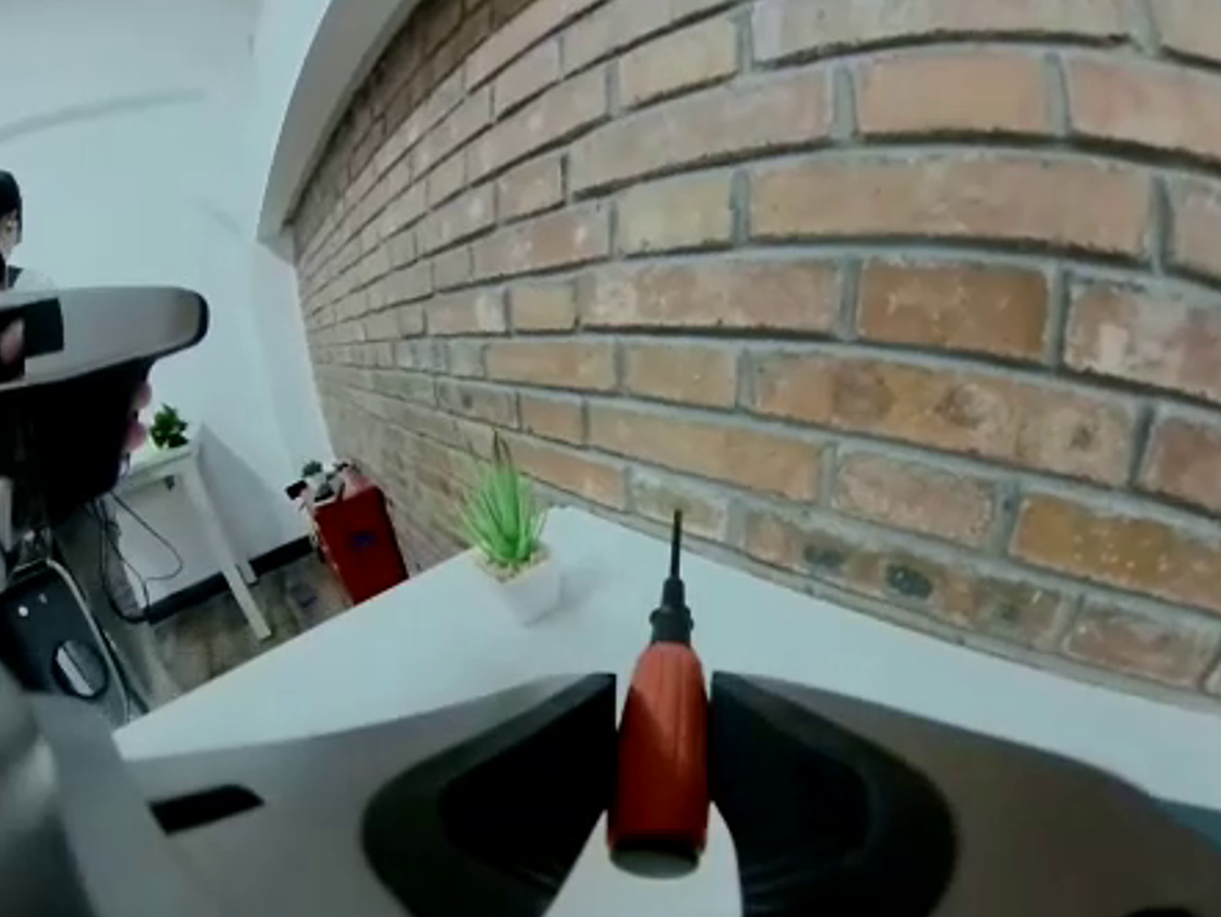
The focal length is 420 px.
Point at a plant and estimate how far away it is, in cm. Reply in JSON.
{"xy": [501, 517], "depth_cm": 26.9}
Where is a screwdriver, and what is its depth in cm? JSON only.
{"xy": [658, 783], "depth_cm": 8.4}
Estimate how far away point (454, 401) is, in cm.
58.1
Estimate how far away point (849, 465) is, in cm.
25.9
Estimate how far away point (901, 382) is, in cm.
22.3
